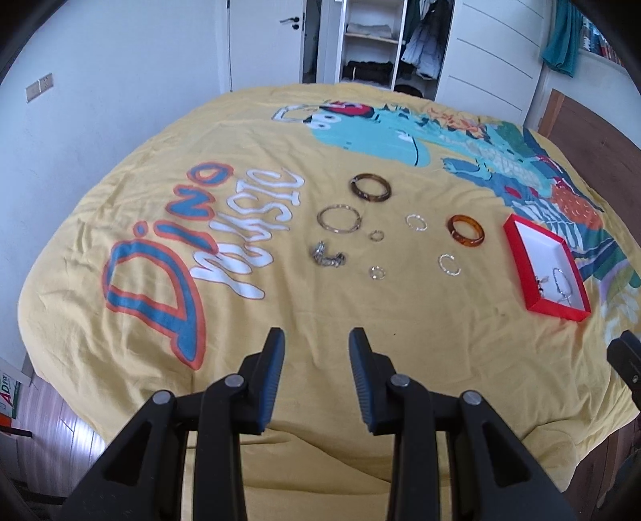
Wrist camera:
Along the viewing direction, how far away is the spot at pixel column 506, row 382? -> 22.1 centimeters
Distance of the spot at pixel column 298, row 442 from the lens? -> 17.5 centimeters
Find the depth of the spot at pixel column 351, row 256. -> 33.2 centimeters
